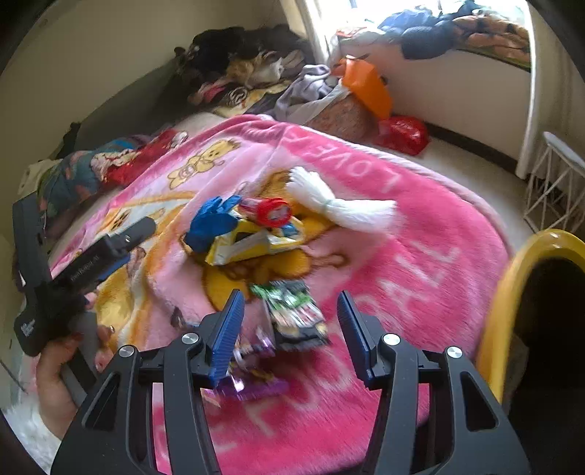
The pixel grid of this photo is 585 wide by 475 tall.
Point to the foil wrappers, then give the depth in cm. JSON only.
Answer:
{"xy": [292, 311], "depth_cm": 16.3}

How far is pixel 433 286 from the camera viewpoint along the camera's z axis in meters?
0.166

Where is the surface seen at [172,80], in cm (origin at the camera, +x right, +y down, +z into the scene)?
(-104.3, -141.2, 139.1)

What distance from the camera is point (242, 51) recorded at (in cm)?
111.0

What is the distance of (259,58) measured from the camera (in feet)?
3.889

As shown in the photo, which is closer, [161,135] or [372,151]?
[372,151]

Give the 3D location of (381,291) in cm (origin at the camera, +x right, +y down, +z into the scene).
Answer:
(7.8, 4.4, 17.8)

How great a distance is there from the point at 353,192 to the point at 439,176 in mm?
132

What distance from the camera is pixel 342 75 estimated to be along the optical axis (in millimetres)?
1124

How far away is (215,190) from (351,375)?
323 millimetres

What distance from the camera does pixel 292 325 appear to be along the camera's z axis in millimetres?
148

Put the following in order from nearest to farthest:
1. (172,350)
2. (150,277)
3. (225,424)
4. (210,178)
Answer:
1. (172,350)
2. (225,424)
3. (150,277)
4. (210,178)

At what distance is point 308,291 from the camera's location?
0.652 ft

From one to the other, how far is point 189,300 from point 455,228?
29.2cm

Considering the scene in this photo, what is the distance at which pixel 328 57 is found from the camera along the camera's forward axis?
4.113 ft

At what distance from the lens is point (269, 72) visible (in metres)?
1.261

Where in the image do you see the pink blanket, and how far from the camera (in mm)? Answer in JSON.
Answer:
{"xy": [421, 277], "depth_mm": 174}

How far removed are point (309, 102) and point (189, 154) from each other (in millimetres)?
876

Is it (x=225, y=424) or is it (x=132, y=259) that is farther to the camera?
(x=132, y=259)

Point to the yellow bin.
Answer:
[504,302]
